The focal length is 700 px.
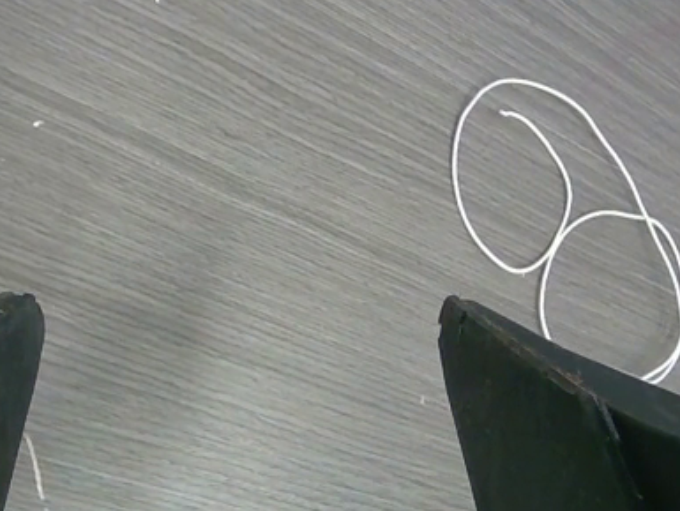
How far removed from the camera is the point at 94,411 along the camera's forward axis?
0.813 feet

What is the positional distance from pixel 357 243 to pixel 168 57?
11.3 centimetres

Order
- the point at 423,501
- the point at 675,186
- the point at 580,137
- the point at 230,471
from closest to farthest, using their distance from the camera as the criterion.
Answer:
the point at 230,471 → the point at 423,501 → the point at 580,137 → the point at 675,186

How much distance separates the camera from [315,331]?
0.973 feet

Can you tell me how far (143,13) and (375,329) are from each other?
166 millimetres

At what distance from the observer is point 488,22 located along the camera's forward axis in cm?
36.0

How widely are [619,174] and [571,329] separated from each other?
94 millimetres

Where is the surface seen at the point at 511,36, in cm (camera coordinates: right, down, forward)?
(8.8, -11.3, 36.7)

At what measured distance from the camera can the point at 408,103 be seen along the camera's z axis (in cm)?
33.1

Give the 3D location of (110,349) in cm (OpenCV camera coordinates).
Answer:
(-8.6, 3.5, 25.2)

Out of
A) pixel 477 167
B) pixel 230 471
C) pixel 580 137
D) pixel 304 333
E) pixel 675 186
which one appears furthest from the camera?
pixel 675 186

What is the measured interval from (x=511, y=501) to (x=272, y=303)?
18.1 cm

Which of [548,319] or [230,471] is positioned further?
[548,319]

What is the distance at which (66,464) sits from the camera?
0.792 feet

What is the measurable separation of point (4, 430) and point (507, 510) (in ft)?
0.29

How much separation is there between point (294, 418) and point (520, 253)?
0.14m

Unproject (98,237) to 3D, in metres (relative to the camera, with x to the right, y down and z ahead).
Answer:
(-0.091, -0.007, 0.253)

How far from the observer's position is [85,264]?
0.820 feet

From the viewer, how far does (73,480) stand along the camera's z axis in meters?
0.24

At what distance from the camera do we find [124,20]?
264mm

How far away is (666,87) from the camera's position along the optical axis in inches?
16.72

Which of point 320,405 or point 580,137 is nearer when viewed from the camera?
point 320,405

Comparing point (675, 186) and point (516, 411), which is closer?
point (516, 411)
